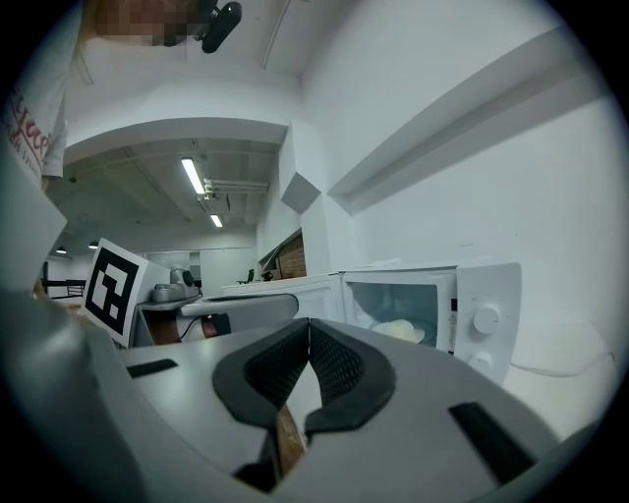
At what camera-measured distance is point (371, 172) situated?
0.706 metres

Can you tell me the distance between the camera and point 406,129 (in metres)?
0.409

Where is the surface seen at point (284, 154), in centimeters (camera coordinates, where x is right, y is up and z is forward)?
(-23.9, 75.3, 109.3)

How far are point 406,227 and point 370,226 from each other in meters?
0.228

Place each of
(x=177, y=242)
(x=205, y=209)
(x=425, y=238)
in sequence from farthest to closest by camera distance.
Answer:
(x=177, y=242), (x=205, y=209), (x=425, y=238)

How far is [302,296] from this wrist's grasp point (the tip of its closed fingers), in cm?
34.0

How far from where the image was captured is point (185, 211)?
428.3 centimetres

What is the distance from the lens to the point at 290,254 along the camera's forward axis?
2327 millimetres

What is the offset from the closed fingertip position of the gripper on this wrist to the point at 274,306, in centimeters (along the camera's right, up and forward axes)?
(-2.7, 0.2, 1.4)

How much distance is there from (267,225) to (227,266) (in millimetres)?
3080

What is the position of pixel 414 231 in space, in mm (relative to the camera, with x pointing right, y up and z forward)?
(434, 66, 569)

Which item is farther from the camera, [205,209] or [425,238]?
[205,209]

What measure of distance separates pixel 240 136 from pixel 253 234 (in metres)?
4.885

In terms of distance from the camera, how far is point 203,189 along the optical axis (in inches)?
105.07

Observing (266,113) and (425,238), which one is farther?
(266,113)

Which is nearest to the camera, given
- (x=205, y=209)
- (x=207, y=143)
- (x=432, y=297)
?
(x=432, y=297)

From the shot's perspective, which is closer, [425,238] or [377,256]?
[425,238]

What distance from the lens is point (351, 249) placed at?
0.898m

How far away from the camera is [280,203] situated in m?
2.174

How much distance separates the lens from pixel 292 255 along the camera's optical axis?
7.373 ft

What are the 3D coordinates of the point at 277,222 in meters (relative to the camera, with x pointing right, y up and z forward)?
(-0.586, 0.392, 2.360)

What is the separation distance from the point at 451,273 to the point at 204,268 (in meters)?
6.220

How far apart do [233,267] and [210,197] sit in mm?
2882

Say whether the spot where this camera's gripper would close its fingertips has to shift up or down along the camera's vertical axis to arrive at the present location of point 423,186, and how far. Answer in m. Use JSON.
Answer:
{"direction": "up", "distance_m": 0.304}

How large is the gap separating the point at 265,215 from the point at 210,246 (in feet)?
10.312

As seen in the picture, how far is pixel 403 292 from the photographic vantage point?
1.779 ft

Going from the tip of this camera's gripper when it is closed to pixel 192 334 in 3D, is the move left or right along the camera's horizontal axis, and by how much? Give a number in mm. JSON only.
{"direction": "left", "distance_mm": 84}
